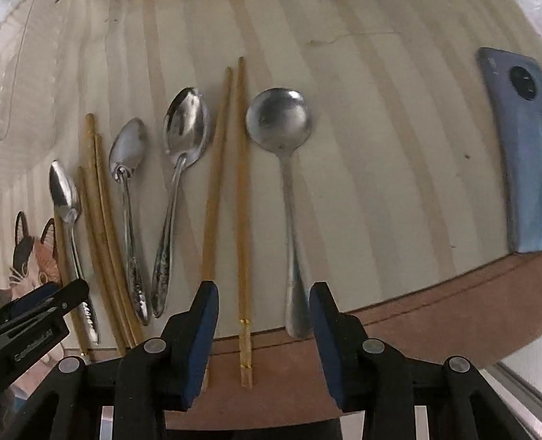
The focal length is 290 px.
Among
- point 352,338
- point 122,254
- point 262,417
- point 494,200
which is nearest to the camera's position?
point 352,338

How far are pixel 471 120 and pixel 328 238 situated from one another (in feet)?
0.432

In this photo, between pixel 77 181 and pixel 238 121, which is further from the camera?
pixel 77 181

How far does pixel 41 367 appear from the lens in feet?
0.718

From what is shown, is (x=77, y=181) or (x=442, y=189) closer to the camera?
(x=442, y=189)

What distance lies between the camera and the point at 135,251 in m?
0.198

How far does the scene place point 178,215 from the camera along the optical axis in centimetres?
19.4

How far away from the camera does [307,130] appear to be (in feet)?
0.576

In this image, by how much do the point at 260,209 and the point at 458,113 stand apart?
15.2 cm

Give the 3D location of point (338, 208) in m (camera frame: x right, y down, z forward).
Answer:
(0.041, -0.007, 0.175)

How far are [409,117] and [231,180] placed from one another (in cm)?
12.5

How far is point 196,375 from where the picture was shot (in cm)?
7.4

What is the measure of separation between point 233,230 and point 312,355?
96mm

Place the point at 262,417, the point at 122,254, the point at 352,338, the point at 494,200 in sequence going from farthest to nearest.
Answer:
the point at 122,254, the point at 262,417, the point at 494,200, the point at 352,338

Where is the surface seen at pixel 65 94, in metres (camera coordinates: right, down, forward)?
(-0.210, -0.127, 0.225)

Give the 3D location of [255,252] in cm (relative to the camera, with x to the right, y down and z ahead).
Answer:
(-1.0, 2.0, 18.3)

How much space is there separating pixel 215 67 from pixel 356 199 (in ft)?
0.456

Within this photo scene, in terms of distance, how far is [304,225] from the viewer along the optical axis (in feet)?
0.585

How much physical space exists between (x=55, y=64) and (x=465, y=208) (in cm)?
41.6

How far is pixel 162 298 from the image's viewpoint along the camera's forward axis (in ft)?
0.628

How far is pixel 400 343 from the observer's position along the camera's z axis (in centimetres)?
16.3

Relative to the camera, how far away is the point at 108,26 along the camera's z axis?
0.721 ft
